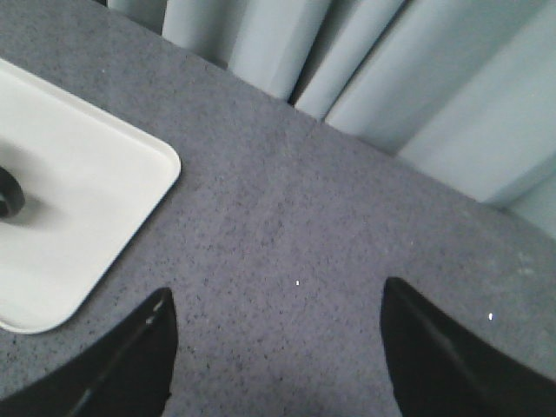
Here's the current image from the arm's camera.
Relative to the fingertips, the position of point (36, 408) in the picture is lower.
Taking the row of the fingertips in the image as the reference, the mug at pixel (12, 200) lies above it.
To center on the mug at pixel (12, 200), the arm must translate left.
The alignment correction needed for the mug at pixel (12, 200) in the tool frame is 21 centimetres left and 5 centimetres down.
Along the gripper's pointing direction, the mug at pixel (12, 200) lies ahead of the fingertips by 21 centimetres.
